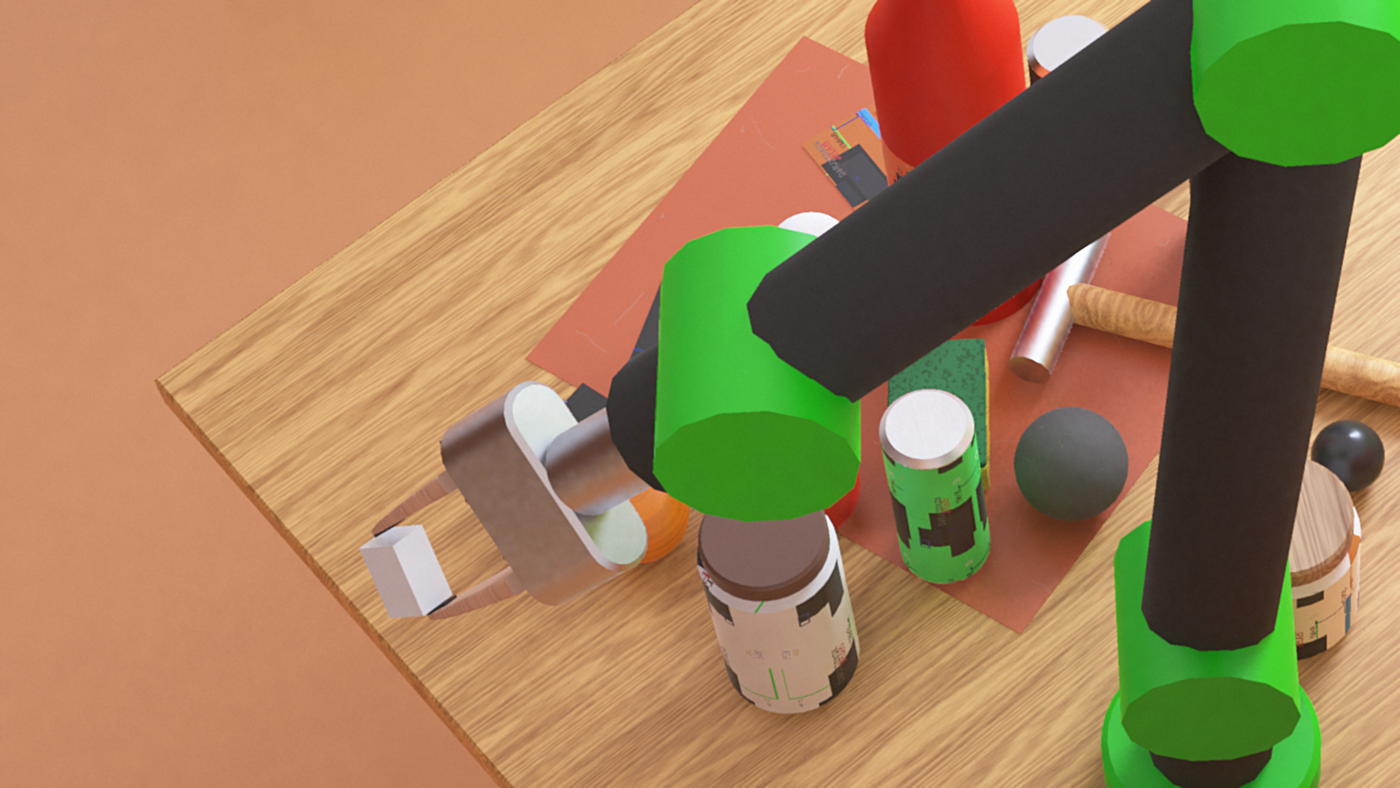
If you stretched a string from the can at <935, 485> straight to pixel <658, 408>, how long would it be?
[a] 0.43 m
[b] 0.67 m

a

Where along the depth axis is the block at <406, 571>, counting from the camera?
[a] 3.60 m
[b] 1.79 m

b

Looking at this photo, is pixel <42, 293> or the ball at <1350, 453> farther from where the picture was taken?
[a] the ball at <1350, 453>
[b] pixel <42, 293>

b

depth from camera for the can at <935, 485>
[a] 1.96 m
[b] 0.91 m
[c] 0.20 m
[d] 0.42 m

a

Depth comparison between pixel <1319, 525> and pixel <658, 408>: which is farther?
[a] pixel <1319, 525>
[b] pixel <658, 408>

a

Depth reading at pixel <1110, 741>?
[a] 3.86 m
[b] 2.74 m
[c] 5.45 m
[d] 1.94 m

d

